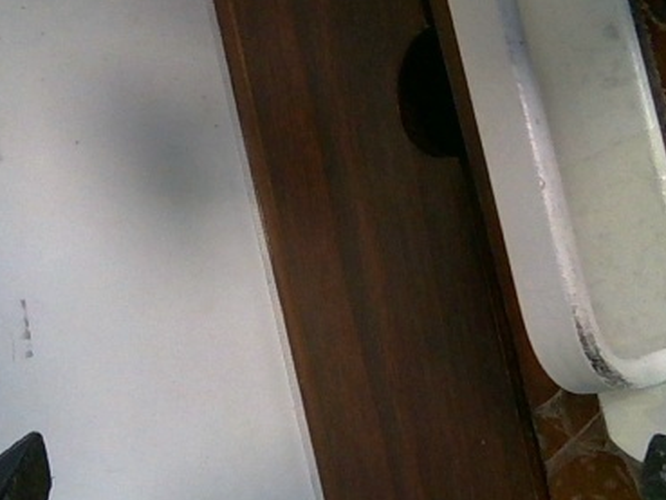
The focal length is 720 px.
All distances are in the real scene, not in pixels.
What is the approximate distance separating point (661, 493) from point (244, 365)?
206 mm

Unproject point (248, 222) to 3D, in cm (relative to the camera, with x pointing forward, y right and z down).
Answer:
(30.5, -3.6, -1.1)

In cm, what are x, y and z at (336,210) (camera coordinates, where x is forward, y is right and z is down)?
(26.2, 0.1, -1.4)

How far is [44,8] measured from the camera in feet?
0.902

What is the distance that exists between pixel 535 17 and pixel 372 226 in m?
0.090

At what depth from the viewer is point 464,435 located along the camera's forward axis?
22.2cm

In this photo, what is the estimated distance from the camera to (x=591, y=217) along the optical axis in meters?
0.174

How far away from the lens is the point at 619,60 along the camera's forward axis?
169 mm

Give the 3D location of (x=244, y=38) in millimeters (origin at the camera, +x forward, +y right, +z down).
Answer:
(302, -37, -88)

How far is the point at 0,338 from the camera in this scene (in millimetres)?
237

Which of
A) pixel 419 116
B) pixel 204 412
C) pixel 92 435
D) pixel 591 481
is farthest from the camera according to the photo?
pixel 204 412

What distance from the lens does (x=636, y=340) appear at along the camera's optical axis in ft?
0.549

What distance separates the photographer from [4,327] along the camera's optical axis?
0.781 ft

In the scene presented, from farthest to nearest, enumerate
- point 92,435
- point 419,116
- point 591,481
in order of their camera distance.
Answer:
point 92,435 → point 419,116 → point 591,481

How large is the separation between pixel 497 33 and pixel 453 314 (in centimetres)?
9.1

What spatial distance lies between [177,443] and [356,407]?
0.225ft

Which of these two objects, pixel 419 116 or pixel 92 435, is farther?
pixel 92 435

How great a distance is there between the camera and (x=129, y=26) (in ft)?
0.966

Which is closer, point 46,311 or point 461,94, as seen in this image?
point 461,94

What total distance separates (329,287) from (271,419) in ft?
0.206

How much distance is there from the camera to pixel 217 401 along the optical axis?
0.278m

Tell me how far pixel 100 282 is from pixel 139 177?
46mm
